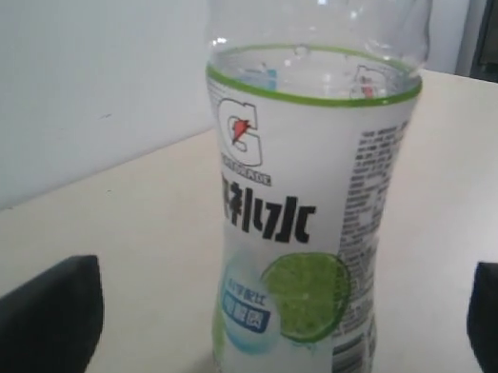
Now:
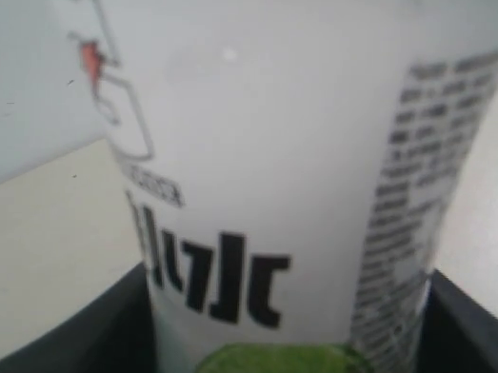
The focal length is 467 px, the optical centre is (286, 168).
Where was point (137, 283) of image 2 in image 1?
on the gripper
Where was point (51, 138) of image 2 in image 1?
[83, 156]
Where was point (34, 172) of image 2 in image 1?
[64, 183]
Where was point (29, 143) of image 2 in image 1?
[67, 158]
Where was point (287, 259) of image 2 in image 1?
[314, 208]
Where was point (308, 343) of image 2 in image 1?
[317, 252]
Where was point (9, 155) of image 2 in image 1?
[50, 167]
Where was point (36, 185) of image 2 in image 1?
[67, 193]
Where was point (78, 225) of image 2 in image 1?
[107, 225]
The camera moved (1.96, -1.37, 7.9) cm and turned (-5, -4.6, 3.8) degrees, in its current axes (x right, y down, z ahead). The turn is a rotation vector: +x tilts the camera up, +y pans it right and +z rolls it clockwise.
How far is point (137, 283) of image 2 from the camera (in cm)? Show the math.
Same point in image 1: it moves with the camera, so can't triangulate
Depth by eye ≈ 9.9 cm
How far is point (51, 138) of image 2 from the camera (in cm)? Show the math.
Same point in image 1: (83, 156)
Lens distortion: small
With the camera's turn undone = (83, 156) rotated by (5, 4.6, -3.8) degrees = (124, 128)
Parallax in x = 124 − 51 = 73 px
Pixels from centre = 124 − 286 = -162 px
Depth = (focal length × move right − pixels from centre × move ahead) ÷ parallax = (467 × 1.96 − (-162) × 7.9) ÷ 73 = (915.32 − (-1279.8)) ÷ 73 = 2195.12 ÷ 73 = 30.1 cm
